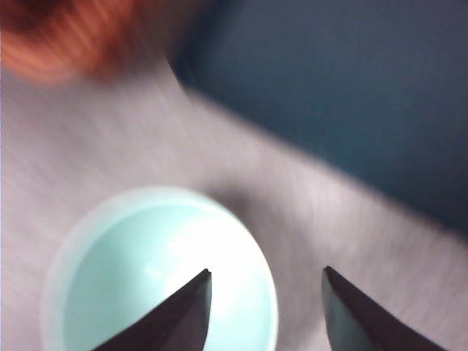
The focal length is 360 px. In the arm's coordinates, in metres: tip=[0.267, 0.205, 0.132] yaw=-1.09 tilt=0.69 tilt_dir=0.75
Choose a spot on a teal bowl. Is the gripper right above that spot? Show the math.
Teal bowl: pixel (146, 242)
Spot straight below the gripper: (301, 289)
Gap right in the picture ≈ -0.089 m
Gap up in the picture ≈ 0.027 m
Picture right, in the arm's axes = (cos(yaw), sin(yaw)) = (cos(-1.09), sin(-1.09)) = (0.462, -0.887)
Picture up, in the arm's axes = (-sin(yaw), cos(yaw)) = (0.887, 0.462)
Move = gap right × picture right + gap up × picture up = -0.089 × (0.462, -0.887) + 0.027 × (0.887, 0.462) = (-0.017, 0.091) m
Target = tip + move = (0.267, 0.205) + (-0.017, 0.091) = (0.250, 0.296) m
Distance to move = √((-0.017)² + 0.091²) = 0.093 m
Lined up (within 0.02 m)? 0.093 ≥ 0.02, so no
